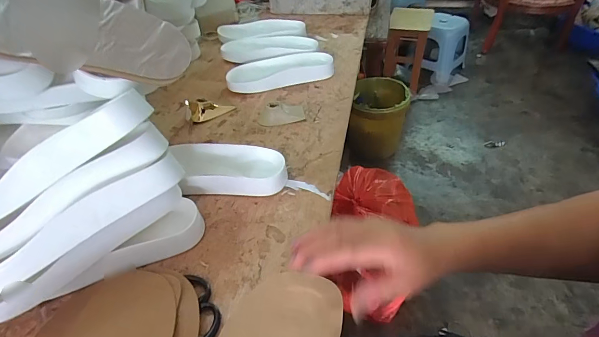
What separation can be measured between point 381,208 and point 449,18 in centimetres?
151.3

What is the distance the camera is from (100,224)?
0.356 meters

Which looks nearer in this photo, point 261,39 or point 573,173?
point 261,39

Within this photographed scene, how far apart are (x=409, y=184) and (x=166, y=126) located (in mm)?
1096

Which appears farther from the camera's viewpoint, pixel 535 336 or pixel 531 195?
pixel 531 195

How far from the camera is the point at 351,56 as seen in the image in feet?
2.715

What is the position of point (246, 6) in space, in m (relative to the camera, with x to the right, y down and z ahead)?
(-0.166, -0.512, 1.083)

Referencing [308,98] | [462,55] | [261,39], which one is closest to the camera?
[308,98]

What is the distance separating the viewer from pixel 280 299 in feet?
1.139

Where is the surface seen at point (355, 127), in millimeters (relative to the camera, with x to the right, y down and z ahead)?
(236, -172, 1455)

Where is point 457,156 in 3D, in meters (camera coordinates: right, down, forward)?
(0.727, -0.054, 1.579)

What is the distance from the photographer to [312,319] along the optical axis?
0.331 m

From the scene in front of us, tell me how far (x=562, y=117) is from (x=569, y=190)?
0.548 metres

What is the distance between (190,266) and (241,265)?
0.063 m

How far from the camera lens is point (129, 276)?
0.386m

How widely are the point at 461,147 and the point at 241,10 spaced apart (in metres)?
1.166

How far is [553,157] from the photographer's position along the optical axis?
4.965ft

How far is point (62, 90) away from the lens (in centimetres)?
39.1

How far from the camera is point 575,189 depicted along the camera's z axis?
4.649 ft

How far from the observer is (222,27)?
91.4 centimetres

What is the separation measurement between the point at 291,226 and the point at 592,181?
1.627 m

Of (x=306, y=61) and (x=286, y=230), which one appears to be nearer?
(x=286, y=230)

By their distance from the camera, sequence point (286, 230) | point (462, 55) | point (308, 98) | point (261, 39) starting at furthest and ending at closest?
1. point (462, 55)
2. point (261, 39)
3. point (308, 98)
4. point (286, 230)
